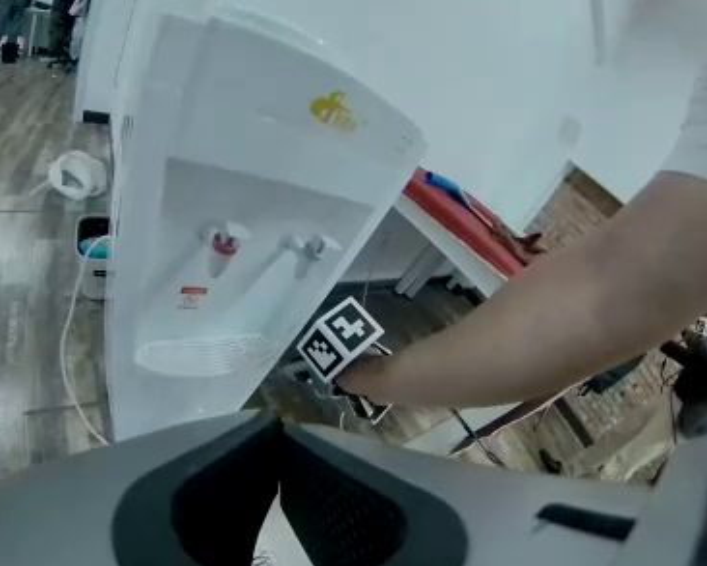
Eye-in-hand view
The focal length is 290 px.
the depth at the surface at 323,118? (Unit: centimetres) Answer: About 22.2 centimetres
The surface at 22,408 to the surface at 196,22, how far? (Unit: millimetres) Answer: About 890 millimetres
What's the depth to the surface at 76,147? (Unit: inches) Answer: About 46.7 inches
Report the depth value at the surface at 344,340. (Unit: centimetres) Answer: About 37.3 centimetres
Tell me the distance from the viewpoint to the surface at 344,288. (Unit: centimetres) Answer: About 155.6 centimetres
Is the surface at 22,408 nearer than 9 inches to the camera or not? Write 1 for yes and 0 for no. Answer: 0
